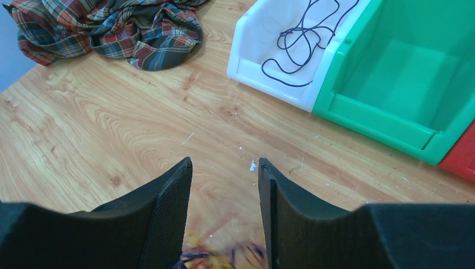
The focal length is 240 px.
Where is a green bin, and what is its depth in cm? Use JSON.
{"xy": [369, 117], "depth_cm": 23.2}
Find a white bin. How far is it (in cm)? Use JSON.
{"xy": [268, 80], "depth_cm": 28.3}
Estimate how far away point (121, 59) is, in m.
0.421
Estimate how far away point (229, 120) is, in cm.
31.3
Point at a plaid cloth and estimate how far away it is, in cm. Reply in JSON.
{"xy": [112, 28], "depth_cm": 39.5}
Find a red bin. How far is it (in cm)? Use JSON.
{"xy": [462, 159], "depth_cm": 20.0}
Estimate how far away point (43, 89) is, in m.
0.423
